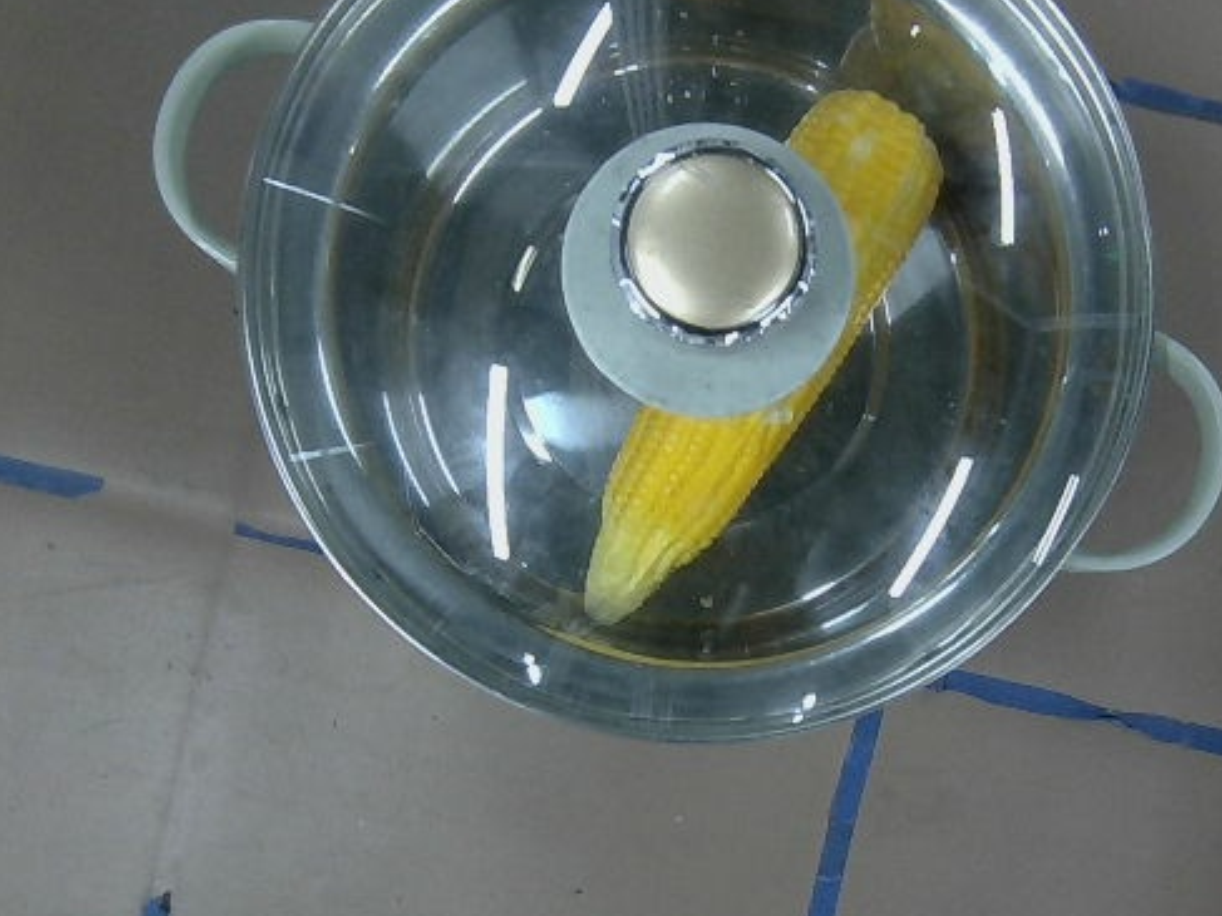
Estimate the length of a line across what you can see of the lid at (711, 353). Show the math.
Physical size ~ 24.1 cm
Edge pixels: (249, 353), (1147, 353)
Apparent size = 1147 - 249 = 898 px
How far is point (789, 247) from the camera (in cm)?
25.0
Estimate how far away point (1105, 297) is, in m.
0.32
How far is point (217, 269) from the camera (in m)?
0.43
